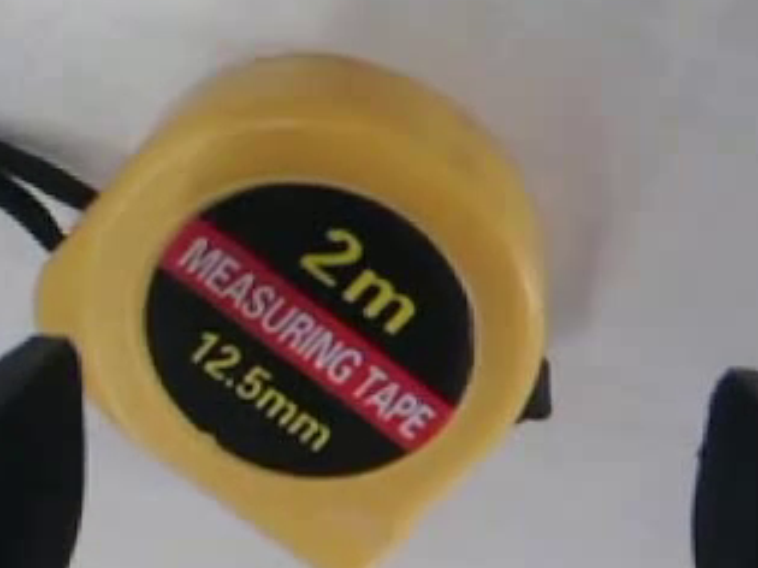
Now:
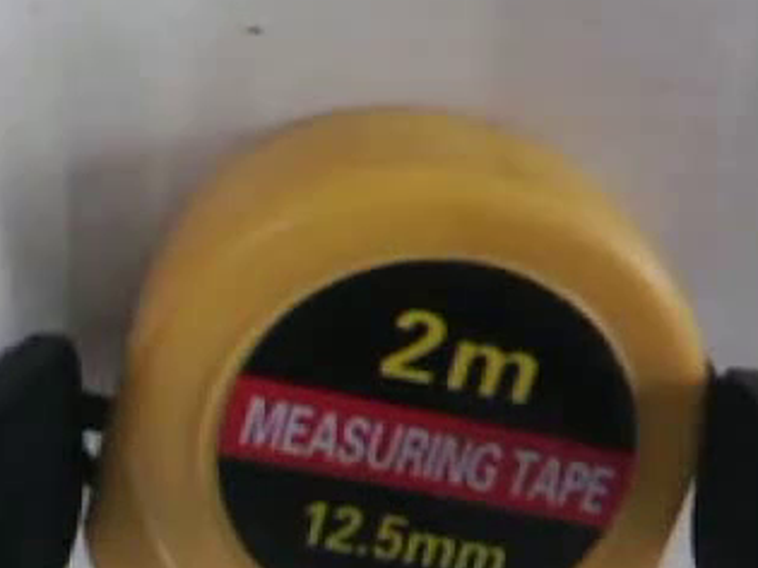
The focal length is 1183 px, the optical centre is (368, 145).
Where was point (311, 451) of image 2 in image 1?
[225, 294]
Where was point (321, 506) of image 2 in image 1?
[214, 337]
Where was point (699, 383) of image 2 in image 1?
[529, 382]
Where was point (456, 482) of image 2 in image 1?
[318, 367]
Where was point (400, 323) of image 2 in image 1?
[330, 235]
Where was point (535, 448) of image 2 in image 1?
[386, 371]
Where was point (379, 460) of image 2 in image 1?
[270, 324]
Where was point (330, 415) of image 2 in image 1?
[250, 275]
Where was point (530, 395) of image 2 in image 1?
[399, 331]
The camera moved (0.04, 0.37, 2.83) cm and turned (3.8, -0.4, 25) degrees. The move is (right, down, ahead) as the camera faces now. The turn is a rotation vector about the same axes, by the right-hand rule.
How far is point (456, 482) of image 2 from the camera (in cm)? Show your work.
Match in image 1: (318, 367)
Lens distortion: small
Corrected for the turn = (318, 367) rotated by (-3.8, 0.4, -25) degrees = (442, 445)
Disparity in y = 445 - 482 = -37 px
Pixels from centre = 445 - 145 = 300 px
Depth = (focal length × move down - pixels from centre × move ahead) / disparity = (1183 × 0.37 - 300 × 2.83) / (-37) = (437.71 - 849) / (-37) = -411.29 / (-37) = 11.1 cm
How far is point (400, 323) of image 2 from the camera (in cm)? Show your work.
Match in image 1: (330, 235)
Lens distortion: small
Corrected for the turn = (330, 235) rotated by (-3.8, 0.4, -25) degrees = (397, 318)
Disparity in y = 318 - 323 = -5 px, too small to triangulate
Estimated depth ≈ 11.0 cm
